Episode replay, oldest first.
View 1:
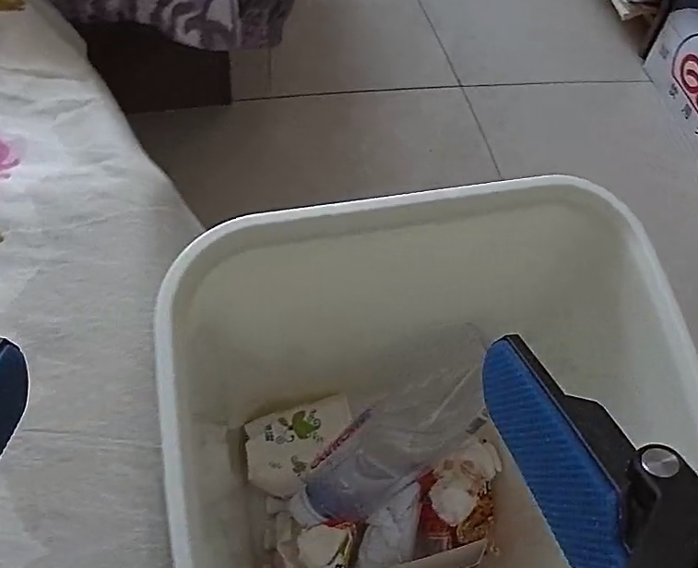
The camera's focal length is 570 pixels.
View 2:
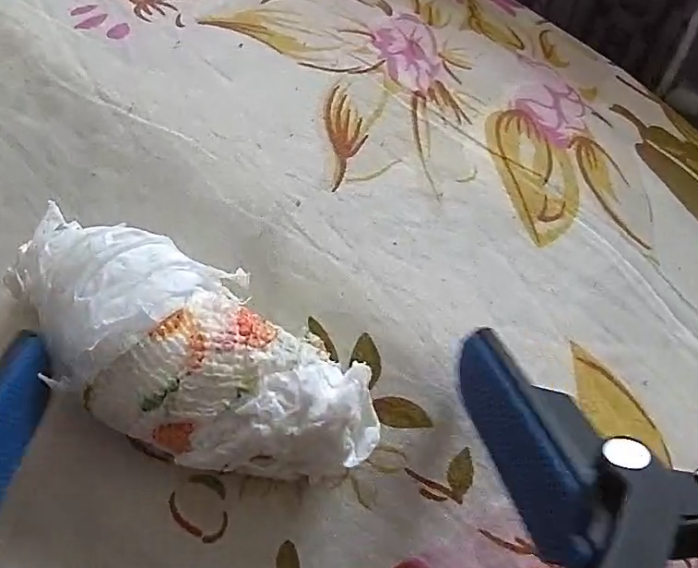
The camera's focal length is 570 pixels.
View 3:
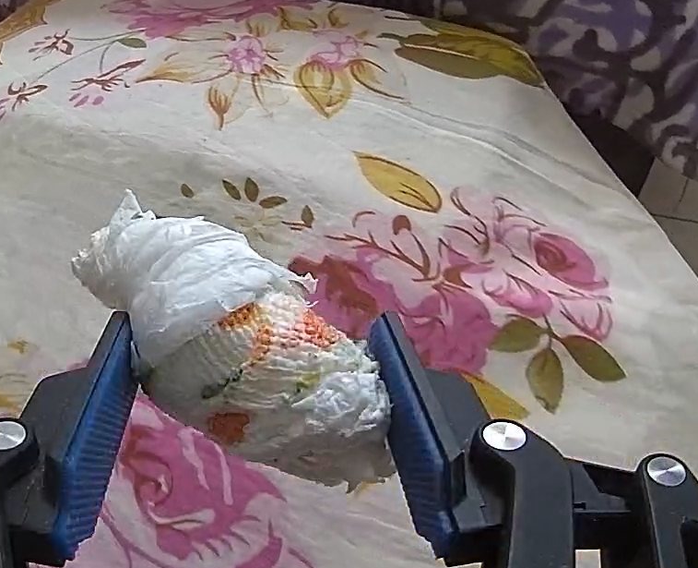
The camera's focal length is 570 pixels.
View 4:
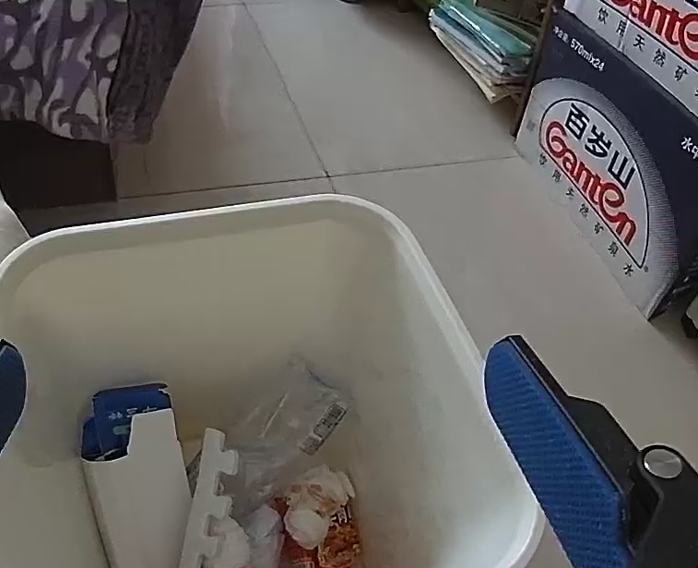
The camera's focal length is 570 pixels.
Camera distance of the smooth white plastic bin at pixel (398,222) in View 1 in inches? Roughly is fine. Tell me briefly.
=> About 10 in from the camera.
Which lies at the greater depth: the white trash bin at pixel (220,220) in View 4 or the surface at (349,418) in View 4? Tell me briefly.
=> The surface at (349,418) in View 4, I'd say.
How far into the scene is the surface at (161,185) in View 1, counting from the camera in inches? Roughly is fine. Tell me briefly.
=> About 10 in.
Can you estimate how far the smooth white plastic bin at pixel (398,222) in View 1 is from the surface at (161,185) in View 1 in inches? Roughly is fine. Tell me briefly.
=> Straight line: 4 in.
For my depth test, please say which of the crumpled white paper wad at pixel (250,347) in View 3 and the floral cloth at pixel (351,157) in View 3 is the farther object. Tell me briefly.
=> The floral cloth is the more distant one.
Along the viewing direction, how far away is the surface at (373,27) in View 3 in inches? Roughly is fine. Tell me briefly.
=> I'd estimate 14 in.
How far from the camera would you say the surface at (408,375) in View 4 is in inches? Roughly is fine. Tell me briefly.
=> Depth: 13 in.
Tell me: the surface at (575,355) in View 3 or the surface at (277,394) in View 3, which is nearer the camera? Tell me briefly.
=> Going with the surface at (277,394) in View 3.
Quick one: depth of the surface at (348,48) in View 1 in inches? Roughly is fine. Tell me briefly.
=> I'd say 26 in.
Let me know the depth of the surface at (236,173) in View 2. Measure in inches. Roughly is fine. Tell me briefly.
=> The surface at (236,173) in View 2 sits about 6 in away.
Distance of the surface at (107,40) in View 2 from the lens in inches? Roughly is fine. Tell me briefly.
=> The camera is 6 in from the surface at (107,40) in View 2.
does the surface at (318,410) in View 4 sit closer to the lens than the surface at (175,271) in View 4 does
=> nope
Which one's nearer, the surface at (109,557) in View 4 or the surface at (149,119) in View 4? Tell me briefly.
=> Going with the surface at (109,557) in View 4.
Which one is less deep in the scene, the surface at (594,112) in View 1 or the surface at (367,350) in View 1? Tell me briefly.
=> The surface at (367,350) in View 1 is nearer the lens.
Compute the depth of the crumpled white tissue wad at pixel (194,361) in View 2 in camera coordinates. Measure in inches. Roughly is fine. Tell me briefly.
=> Its depth is about 4 in.
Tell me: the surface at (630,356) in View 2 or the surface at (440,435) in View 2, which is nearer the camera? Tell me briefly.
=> The surface at (440,435) in View 2, I think.
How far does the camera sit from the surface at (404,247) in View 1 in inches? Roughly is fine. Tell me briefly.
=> About 10 in.
